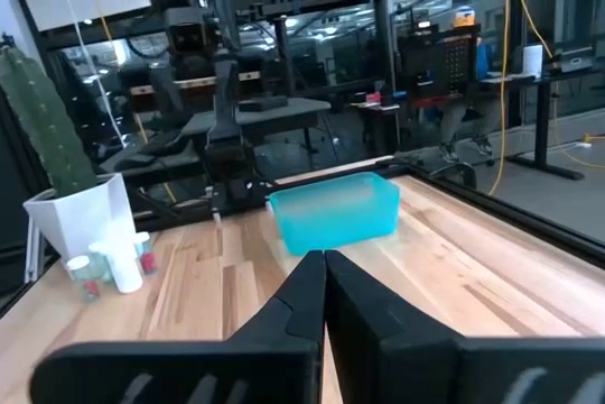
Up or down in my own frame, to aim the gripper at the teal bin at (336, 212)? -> down
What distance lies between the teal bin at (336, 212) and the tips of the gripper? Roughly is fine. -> ~40 centimetres
